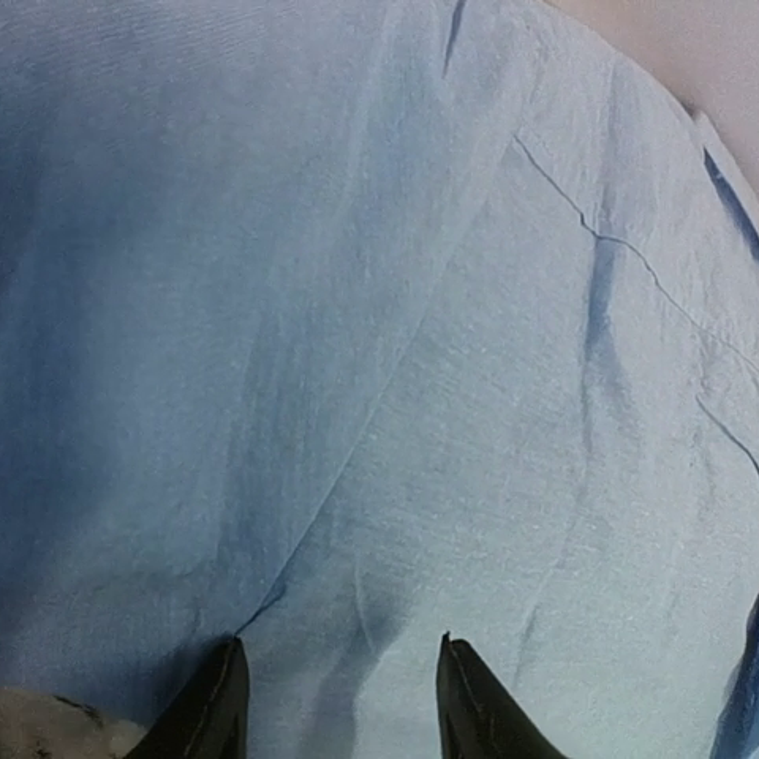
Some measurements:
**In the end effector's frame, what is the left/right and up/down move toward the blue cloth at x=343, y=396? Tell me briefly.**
Correction is 0 millimetres right and 39 millimetres up.

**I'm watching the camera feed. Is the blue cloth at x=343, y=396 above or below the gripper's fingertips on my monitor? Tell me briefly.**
The blue cloth at x=343, y=396 appears above the gripper's fingertips in the picture.

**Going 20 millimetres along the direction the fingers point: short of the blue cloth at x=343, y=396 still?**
yes

